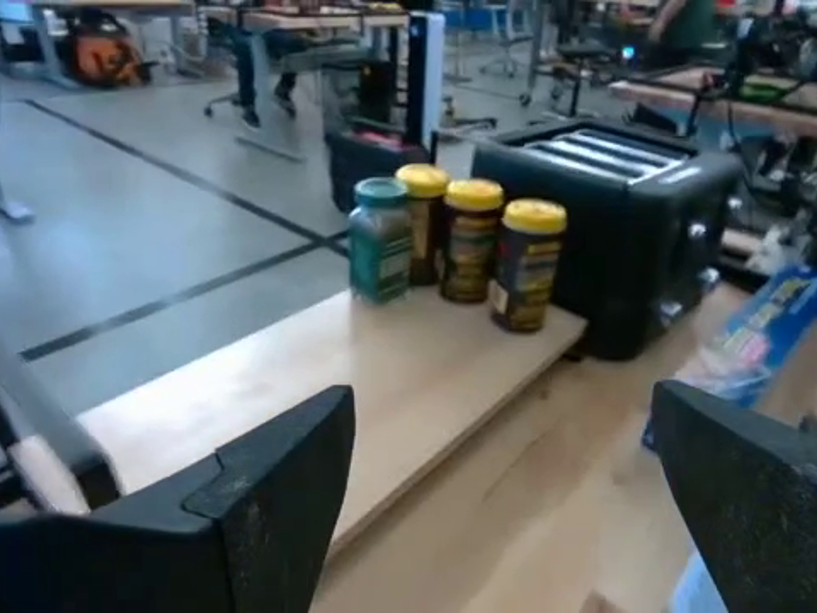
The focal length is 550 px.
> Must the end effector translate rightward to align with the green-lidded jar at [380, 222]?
No.
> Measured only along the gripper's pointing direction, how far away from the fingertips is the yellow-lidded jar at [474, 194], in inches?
I'd say 15 in.
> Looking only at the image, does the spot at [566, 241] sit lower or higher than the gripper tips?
In the image, the spot at [566, 241] appears higher than the gripper tips.
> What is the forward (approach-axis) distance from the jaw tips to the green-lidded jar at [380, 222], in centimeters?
Approximately 37 cm.
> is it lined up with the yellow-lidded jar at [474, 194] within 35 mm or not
Yes.
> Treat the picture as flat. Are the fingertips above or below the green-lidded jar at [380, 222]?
In the picture, the fingertips are below the green-lidded jar at [380, 222].
